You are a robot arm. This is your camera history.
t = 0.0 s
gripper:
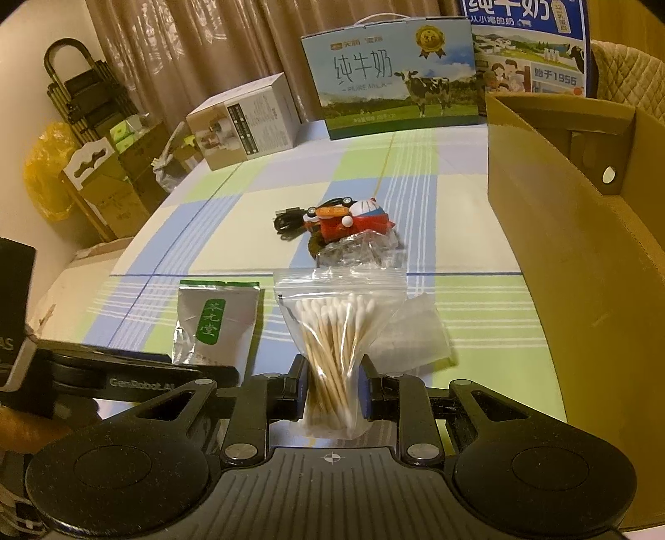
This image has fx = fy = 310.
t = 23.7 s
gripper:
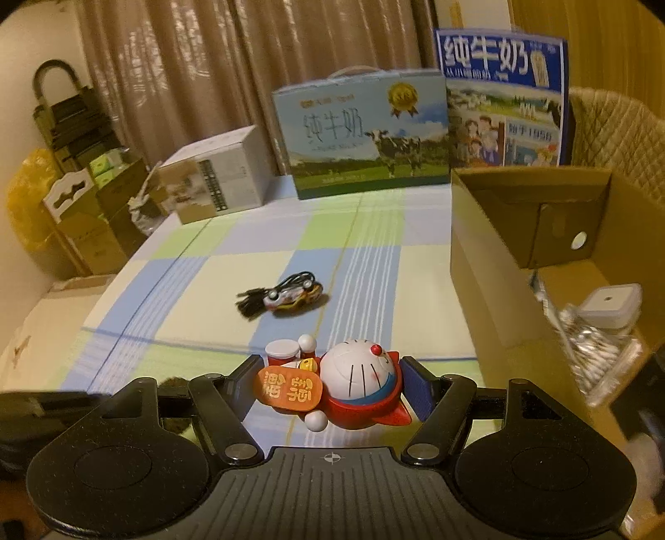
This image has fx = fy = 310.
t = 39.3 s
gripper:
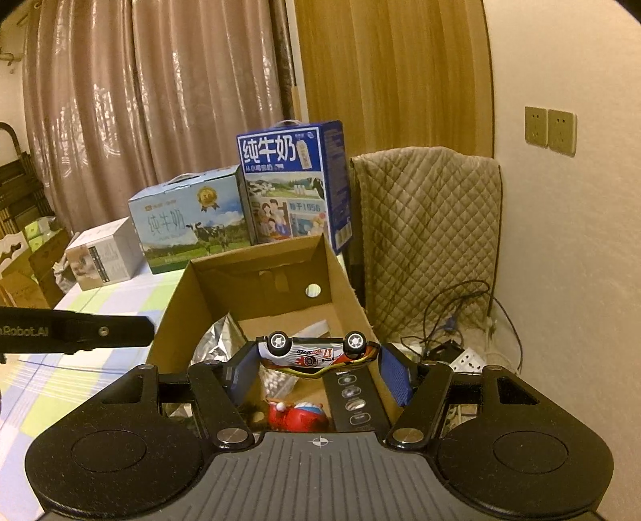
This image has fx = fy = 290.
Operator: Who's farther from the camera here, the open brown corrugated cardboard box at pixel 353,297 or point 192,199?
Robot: Point 192,199.
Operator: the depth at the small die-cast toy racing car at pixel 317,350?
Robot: 13.0 cm.
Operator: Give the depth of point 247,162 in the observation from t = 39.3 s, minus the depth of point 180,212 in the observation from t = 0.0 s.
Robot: 13.7 cm.
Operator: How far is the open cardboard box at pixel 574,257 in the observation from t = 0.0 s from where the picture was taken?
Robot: 13.6 cm.
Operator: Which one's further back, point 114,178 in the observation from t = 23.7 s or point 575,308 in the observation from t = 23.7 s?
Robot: Point 114,178 in the observation from t = 23.7 s.
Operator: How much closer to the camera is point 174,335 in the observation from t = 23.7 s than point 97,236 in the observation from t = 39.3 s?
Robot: 26.7 cm.
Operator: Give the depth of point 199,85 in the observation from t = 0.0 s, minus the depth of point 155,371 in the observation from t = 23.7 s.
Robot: 95.7 cm.
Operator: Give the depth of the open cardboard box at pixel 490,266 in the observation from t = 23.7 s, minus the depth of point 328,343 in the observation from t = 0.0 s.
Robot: 5.5 cm.
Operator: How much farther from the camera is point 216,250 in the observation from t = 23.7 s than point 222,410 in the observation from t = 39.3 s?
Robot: 40.2 cm.
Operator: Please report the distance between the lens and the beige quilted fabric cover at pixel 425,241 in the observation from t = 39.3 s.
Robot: 72.1 cm.
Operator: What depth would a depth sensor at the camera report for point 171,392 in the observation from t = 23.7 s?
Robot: 8.3 cm.
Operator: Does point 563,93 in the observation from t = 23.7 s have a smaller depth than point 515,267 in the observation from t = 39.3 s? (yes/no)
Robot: Yes.
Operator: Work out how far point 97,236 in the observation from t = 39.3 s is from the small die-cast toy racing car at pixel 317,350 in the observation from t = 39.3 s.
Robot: 76.0 cm.
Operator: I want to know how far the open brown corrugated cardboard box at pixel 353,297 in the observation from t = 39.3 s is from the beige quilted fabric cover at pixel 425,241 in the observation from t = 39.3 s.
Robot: 49.3 cm.
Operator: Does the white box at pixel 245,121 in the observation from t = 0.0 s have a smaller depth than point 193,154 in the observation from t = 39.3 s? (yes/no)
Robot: Yes.
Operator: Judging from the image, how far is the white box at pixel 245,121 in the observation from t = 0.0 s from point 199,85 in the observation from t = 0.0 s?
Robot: 120.7 cm.
